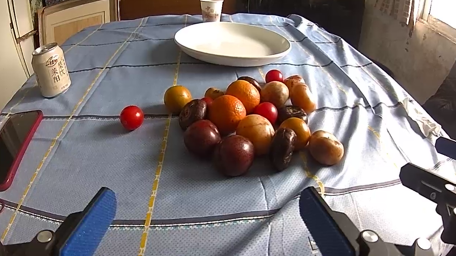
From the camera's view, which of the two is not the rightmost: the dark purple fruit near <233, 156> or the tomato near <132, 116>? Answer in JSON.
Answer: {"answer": "the tomato"}
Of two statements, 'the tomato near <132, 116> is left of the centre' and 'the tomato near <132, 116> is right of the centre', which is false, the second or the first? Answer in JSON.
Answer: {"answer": "the second"}
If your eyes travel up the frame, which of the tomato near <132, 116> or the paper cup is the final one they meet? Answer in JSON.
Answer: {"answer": "the paper cup"}
